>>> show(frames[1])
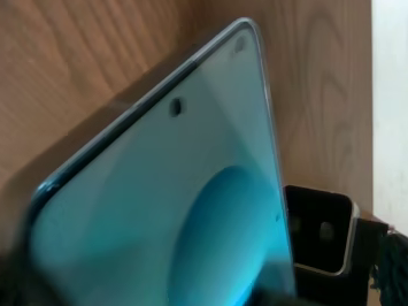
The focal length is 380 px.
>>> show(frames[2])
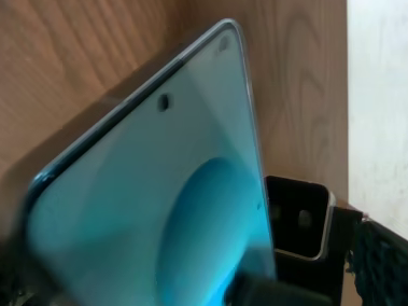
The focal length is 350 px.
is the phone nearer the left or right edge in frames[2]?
Right.
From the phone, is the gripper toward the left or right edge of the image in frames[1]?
Left.
